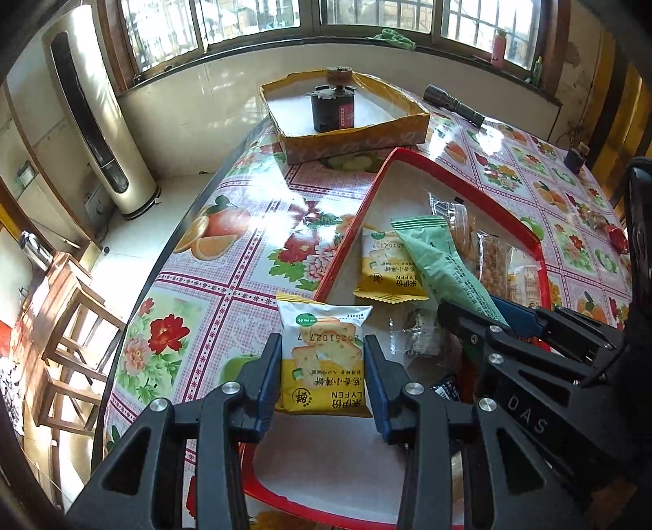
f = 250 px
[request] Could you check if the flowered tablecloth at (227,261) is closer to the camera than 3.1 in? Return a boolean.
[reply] false
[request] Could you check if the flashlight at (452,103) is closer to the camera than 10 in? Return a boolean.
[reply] false
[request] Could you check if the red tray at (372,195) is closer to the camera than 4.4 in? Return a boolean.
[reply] false
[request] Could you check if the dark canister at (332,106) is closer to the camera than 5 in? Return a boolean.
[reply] false
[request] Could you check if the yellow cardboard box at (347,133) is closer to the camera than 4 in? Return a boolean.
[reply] false
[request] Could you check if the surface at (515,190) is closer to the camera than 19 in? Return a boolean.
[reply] true
